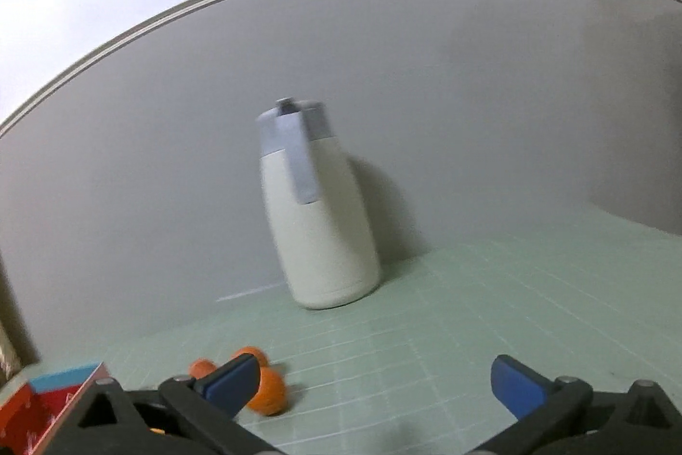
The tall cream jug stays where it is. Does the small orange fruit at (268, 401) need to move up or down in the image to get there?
up
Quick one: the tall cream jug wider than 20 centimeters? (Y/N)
N
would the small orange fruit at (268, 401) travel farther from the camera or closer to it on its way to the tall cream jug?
farther
